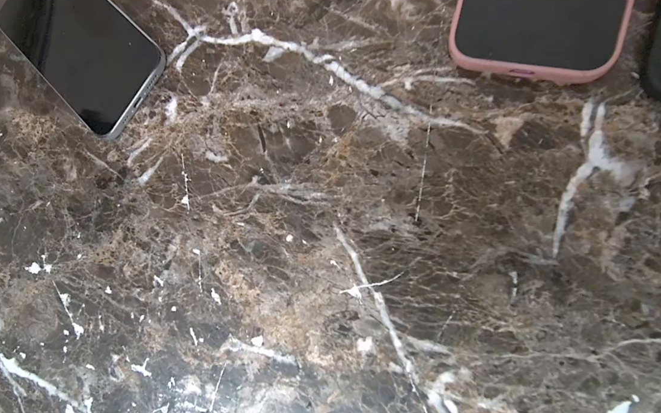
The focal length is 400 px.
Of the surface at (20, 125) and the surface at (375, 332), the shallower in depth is the surface at (375, 332).
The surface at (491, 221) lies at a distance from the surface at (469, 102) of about 6 centimeters.
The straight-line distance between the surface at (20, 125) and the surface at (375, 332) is 29 centimeters.
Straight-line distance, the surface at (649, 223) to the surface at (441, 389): 12 centimeters.
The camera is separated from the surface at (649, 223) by 19 centimeters.
